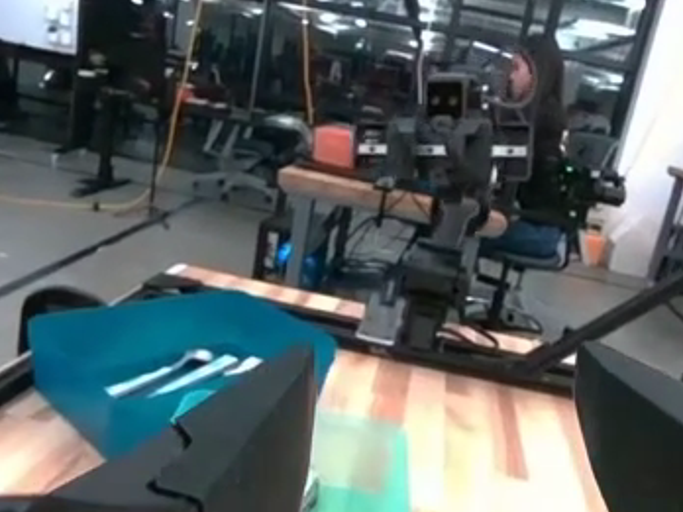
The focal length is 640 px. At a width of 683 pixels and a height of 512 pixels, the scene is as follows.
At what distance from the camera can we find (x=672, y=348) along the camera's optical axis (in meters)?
3.248

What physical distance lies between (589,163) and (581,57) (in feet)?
9.383

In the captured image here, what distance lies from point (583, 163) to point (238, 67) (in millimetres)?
2799

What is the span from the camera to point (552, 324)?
3.149 metres

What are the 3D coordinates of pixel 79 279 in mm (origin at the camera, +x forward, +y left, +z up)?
(3021, 1202, -110)

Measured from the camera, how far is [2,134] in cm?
530.0

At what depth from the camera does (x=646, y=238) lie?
459.4 centimetres

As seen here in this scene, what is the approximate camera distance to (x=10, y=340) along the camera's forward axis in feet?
7.811

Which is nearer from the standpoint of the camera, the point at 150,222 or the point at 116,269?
the point at 116,269

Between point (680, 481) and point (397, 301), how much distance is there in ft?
2.918

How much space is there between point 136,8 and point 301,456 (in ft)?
15.155

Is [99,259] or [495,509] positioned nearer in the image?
[495,509]

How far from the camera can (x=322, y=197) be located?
2.123 meters

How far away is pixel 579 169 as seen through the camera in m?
2.054

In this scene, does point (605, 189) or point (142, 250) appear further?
point (142, 250)

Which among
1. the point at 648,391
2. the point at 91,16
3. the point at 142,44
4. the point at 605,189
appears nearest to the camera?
the point at 648,391

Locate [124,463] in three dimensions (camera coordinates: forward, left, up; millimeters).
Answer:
(66, 22, -21)

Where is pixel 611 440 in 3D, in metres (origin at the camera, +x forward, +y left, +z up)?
(0.089, -0.039, -0.027)

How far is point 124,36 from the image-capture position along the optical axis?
3902 millimetres

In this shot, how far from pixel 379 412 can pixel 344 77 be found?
3.888 m

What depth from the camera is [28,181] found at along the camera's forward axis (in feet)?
14.455

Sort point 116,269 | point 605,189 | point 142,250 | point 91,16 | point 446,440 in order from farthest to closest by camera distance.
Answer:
1. point 91,16
2. point 142,250
3. point 116,269
4. point 605,189
5. point 446,440

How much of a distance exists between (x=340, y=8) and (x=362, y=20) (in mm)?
160
